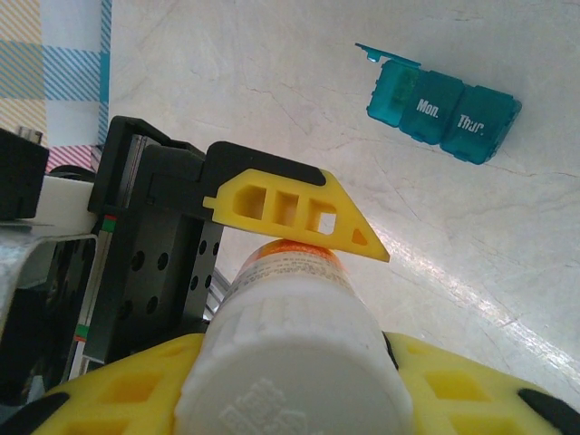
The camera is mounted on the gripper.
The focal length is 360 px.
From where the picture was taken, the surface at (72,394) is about 7 cm away.
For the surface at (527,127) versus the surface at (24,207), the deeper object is the surface at (527,127).
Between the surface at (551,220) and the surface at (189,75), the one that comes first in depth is the surface at (551,220).
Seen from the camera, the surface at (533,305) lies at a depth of 22 cm.
